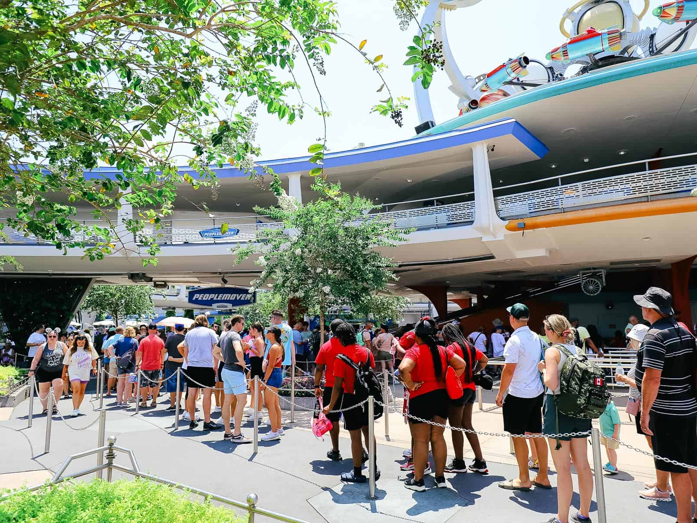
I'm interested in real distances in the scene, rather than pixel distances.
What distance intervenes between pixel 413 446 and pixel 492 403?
20.5ft

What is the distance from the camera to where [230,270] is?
856 inches

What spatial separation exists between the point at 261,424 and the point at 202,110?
18.9 feet

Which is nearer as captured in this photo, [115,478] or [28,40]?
[28,40]

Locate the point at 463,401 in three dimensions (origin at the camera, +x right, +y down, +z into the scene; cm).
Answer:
(133, 162, 582)

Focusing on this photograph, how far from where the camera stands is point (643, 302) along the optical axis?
434 centimetres

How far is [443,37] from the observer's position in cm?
2038

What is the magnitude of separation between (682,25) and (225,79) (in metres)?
20.3

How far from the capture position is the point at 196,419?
9.25 meters

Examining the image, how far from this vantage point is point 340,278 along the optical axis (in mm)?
12545

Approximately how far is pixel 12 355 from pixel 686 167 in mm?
24342

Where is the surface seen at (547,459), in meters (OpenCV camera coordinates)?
(2.23, 2.21, 5.63)

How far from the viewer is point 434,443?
17.2 feet

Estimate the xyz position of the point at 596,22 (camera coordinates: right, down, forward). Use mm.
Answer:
(9712, -9378, 19817)

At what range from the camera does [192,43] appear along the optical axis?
4.93 metres

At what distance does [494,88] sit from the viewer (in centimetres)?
2196

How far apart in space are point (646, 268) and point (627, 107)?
26.3 ft

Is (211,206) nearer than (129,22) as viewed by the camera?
No

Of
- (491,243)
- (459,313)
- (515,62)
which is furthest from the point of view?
(459,313)

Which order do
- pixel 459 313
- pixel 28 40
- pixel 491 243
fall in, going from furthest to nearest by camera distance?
pixel 459 313
pixel 491 243
pixel 28 40

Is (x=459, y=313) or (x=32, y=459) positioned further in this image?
(x=459, y=313)

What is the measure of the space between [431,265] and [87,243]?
15030mm

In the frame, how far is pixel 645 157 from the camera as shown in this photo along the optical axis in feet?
68.4
